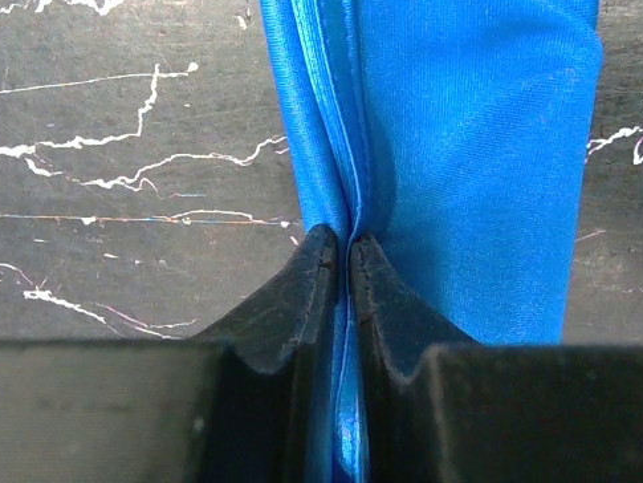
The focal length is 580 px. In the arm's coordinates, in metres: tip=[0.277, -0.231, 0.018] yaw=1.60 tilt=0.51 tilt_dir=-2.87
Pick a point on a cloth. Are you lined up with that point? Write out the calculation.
Cloth: pixel (430, 28)
Where the gripper would land: (345, 228)
Error right in the image ≈ 0.021 m
Error up in the image ≈ 0.054 m
Image right, in the arm's axes = (cos(yaw), sin(yaw)) = (cos(1.60), sin(1.60)) = (-0.029, 1.000)
Image up, in the arm's axes = (-sin(yaw), cos(yaw)) = (-1.000, -0.029)
Move = error right × image right + error up × image up = 0.021 × (-0.029, 1.000) + 0.054 × (-1.000, -0.029) = (-0.055, 0.019) m
New position = tip + move = (0.277, -0.231) + (-0.055, 0.019) = (0.222, -0.212) m
Length of the move = √((-0.055)² + 0.019²) = 0.058 m
Lined up (within 0.02 m)? 0.058 ≥ 0.02, so no
